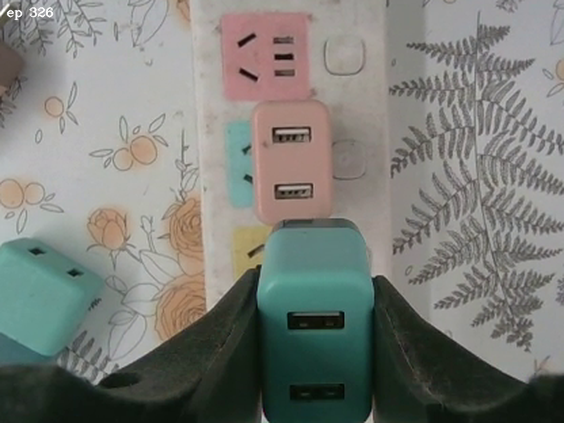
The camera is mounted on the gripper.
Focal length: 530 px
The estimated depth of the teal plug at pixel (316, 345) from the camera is 4.6 inches.
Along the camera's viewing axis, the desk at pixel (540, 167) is 9.8 inches out.
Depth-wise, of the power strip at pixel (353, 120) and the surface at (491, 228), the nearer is the power strip at pixel (353, 120).
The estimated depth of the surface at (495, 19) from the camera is 9.5 inches.
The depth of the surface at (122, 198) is 9.7 inches.
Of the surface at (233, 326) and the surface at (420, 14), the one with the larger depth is the surface at (420, 14).
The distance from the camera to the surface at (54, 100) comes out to 9.5 inches.
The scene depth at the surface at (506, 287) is 9.9 inches.
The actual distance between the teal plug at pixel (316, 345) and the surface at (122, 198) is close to 6.1 inches.
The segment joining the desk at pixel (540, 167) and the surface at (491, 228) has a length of 1.5 inches.
